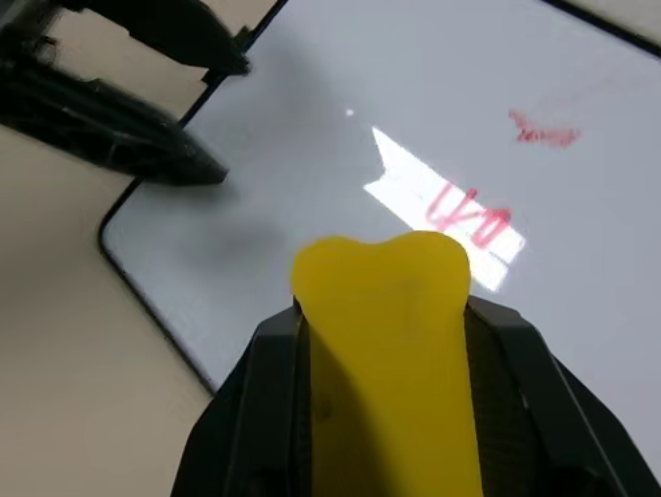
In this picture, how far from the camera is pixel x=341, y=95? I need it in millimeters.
221
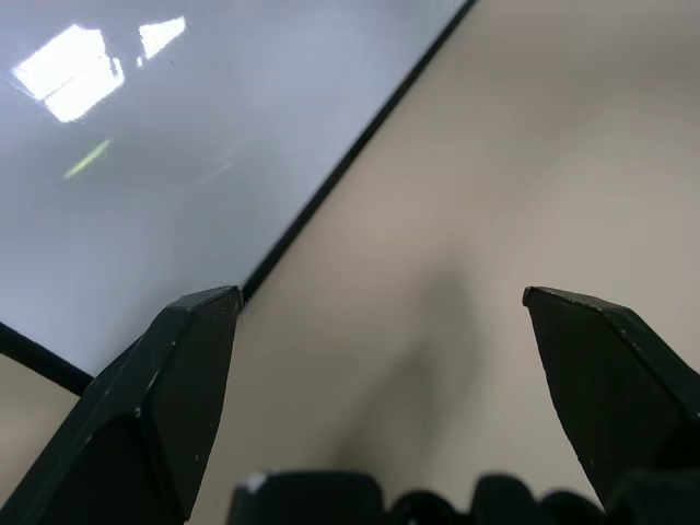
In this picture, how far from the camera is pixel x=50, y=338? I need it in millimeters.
99
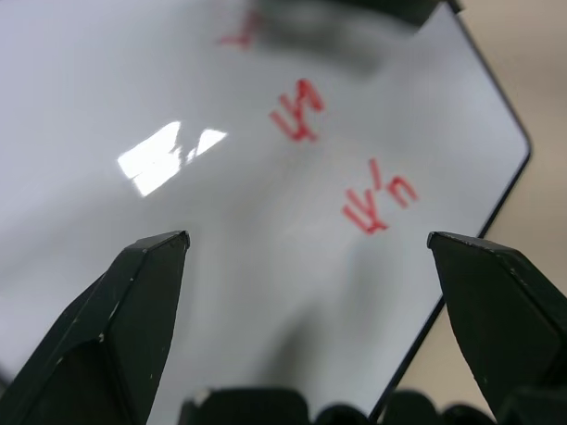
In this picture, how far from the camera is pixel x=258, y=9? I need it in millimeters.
150
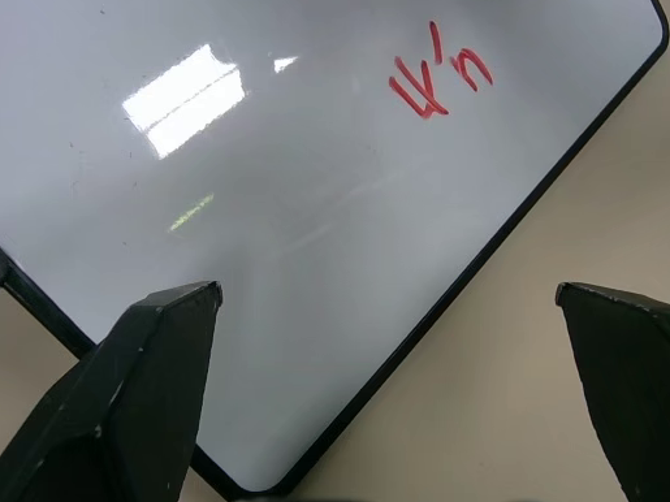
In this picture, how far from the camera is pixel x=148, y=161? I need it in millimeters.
131
